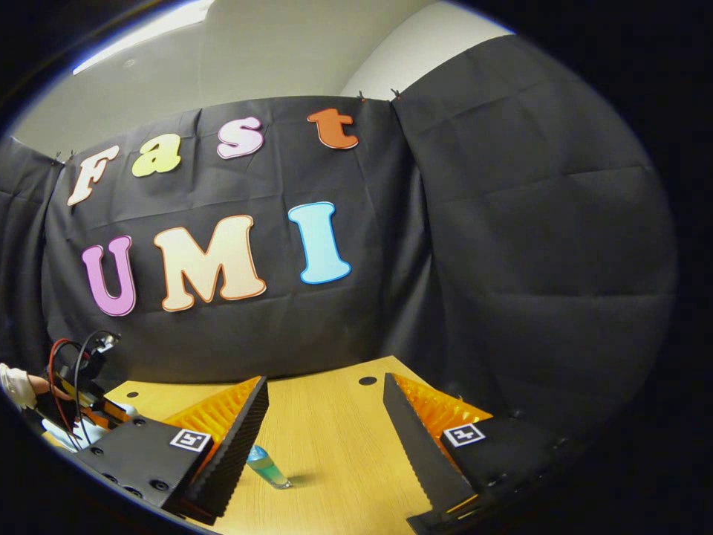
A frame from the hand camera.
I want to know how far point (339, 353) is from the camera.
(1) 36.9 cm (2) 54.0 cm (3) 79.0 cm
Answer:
(3)
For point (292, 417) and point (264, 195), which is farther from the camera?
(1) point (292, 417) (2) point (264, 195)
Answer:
(2)
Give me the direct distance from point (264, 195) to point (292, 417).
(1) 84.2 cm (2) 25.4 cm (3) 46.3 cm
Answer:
(1)
